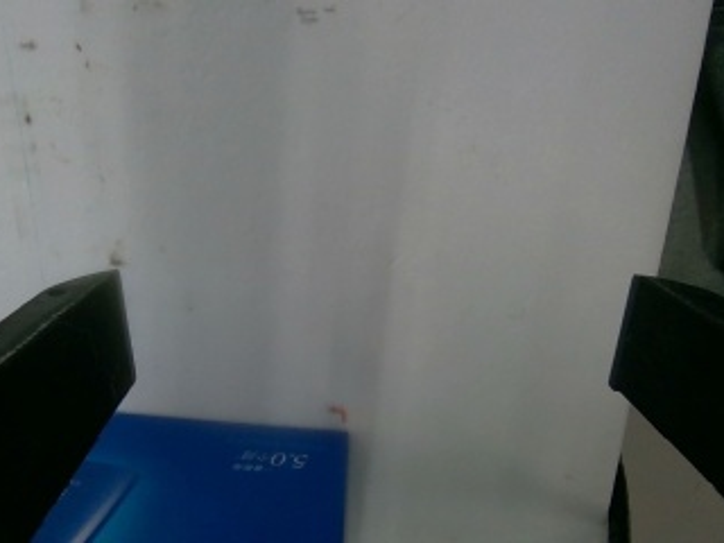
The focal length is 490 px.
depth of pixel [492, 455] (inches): 10
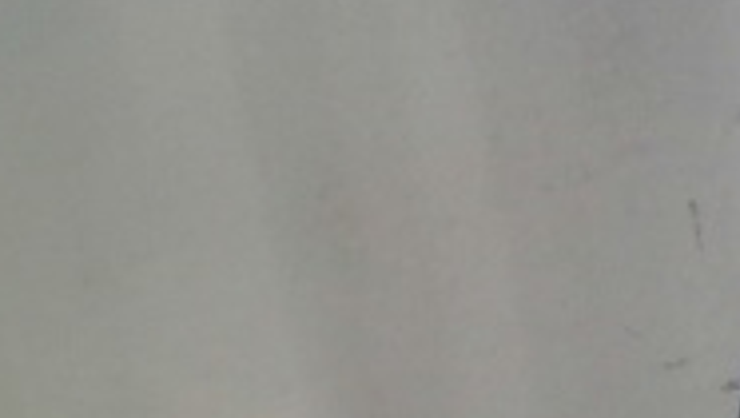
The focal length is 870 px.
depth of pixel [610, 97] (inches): 10
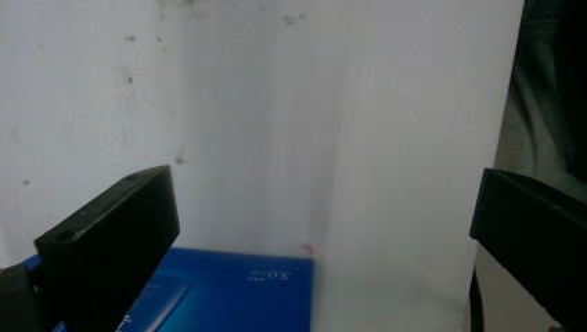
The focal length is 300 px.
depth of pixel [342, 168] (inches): 10
